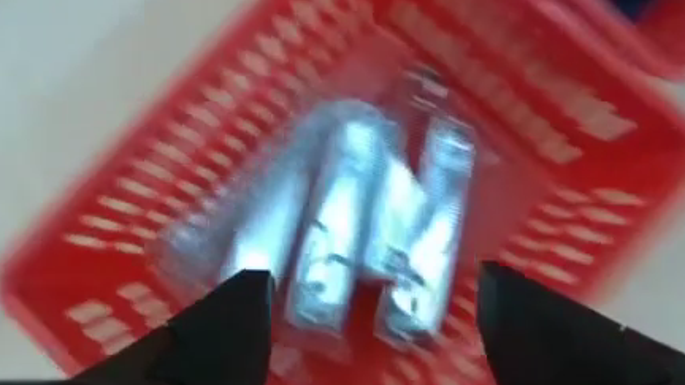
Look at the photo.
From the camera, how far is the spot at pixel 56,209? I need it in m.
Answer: Around 0.137 metres.
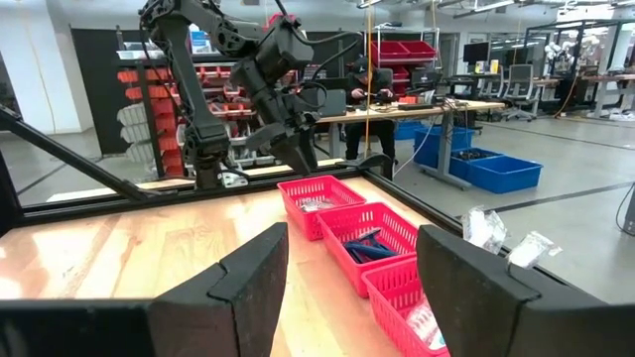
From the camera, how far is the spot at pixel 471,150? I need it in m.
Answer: Around 3.328 metres.
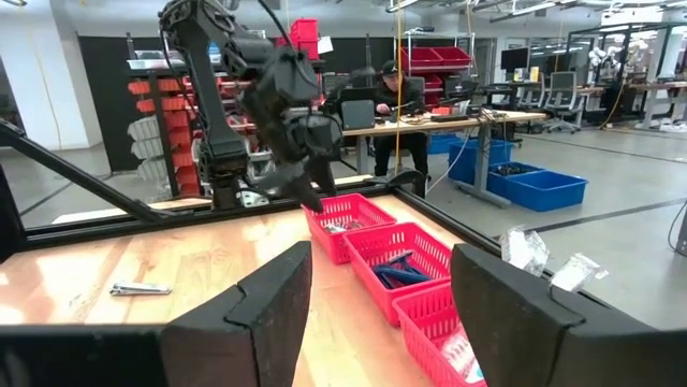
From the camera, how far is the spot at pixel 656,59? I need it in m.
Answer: Around 4.773 metres.
